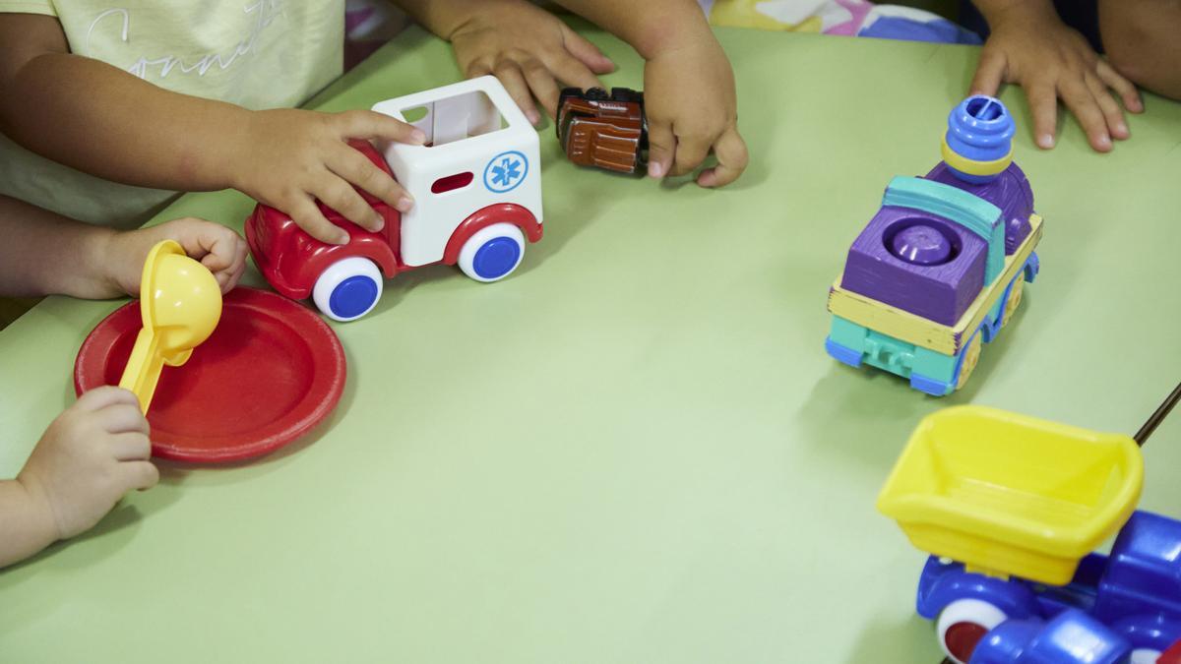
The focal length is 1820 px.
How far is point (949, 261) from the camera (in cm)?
81.5
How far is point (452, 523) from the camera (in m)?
0.799
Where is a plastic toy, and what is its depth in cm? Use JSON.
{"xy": [940, 259], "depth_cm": 81.5}
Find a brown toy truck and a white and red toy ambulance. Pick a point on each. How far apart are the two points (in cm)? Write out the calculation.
Brown toy truck: at (603, 129), depth ≈ 96.5 cm
White and red toy ambulance: at (444, 212), depth ≈ 88.7 cm
Gap in the image plane ≈ 9.2 cm
Depth gap = 96.5 - 88.7 = 7.8 cm
Distance = √(gap in the image plane² + depth gap²) = √(9.2² + 7.8²) = 12.1 cm
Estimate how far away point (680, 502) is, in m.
0.806
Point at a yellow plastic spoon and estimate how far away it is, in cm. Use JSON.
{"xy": [170, 317], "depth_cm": 82.9}
